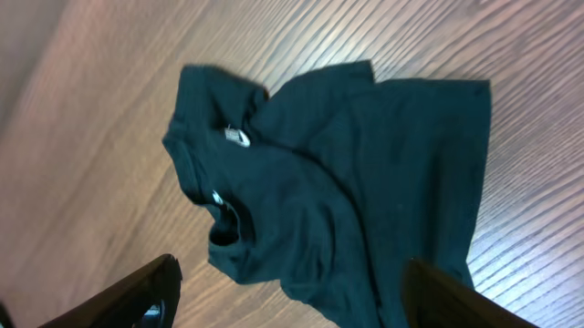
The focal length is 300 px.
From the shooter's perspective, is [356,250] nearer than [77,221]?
Yes

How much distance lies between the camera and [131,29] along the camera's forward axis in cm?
36.8

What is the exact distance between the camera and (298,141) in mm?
322

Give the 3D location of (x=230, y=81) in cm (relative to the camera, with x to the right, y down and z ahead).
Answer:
(-6.6, -9.1, 33.1)

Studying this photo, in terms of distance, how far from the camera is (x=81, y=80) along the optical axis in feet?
1.33

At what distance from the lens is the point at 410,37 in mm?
277

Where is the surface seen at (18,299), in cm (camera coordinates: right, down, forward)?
(-48.1, 24.3, 52.2)

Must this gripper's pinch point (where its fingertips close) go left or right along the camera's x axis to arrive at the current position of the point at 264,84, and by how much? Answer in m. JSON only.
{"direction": "left", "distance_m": 0.028}

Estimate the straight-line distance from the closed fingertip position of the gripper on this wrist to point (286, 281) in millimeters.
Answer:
279

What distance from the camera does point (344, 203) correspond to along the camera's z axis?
1.041 feet

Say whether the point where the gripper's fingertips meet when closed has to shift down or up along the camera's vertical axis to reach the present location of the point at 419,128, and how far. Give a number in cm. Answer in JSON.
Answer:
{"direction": "up", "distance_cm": 6.8}

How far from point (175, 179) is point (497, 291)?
0.38 meters

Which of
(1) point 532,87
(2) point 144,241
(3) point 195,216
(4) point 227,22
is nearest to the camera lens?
(1) point 532,87

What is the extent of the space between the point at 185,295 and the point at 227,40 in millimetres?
338

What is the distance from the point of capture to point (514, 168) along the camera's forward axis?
268mm

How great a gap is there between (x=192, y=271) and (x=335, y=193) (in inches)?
8.89

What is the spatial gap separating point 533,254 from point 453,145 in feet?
0.42

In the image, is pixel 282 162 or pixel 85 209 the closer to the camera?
pixel 282 162

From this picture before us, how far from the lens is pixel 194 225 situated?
1.259ft

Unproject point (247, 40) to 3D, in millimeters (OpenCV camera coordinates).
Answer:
(-46, -135, 325)

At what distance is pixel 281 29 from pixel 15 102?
436 mm

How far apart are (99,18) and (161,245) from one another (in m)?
0.31

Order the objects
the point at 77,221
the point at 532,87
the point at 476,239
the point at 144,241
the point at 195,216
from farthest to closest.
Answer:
1. the point at 77,221
2. the point at 144,241
3. the point at 195,216
4. the point at 476,239
5. the point at 532,87

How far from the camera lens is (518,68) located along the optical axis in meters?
0.26

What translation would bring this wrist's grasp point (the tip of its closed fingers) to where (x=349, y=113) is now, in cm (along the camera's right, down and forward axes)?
(6.1, -8.5, 20.6)

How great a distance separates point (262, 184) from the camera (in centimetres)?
34.4
